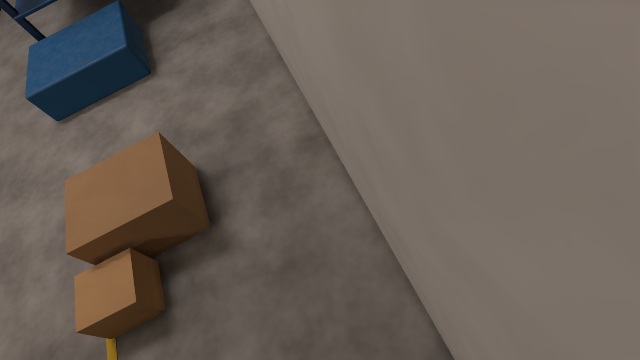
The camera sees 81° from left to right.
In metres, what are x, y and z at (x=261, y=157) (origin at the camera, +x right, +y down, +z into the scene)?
(-0.333, -0.128, 2.155)

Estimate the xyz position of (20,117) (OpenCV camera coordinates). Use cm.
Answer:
(-236.6, -49.4, 299.0)

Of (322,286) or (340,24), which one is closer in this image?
(340,24)

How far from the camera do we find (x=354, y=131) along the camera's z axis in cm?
99.5

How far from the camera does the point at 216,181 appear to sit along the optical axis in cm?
215.4

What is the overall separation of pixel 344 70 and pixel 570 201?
0.544 m

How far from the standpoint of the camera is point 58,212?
236.1cm

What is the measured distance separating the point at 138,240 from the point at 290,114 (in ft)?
3.510

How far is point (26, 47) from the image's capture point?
11.605 ft

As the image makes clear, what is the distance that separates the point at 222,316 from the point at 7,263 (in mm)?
1511

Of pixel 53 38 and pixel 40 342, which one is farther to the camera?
pixel 53 38

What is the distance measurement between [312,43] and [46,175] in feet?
8.097

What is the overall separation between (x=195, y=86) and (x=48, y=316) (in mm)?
1607

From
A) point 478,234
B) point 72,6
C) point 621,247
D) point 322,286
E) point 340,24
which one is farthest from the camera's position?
point 72,6

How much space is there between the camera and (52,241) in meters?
2.254

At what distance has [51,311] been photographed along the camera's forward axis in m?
2.010

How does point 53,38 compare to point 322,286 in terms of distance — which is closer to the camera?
point 322,286

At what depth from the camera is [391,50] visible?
1.362ft

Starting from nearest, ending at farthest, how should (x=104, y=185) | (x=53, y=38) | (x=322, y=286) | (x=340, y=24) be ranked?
(x=340, y=24) → (x=322, y=286) → (x=104, y=185) → (x=53, y=38)

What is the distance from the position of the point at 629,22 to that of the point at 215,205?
2058 millimetres

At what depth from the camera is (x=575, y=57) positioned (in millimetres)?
178

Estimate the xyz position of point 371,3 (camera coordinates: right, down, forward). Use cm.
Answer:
(5.5, -18.8, 40.3)

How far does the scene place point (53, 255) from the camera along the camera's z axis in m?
2.198
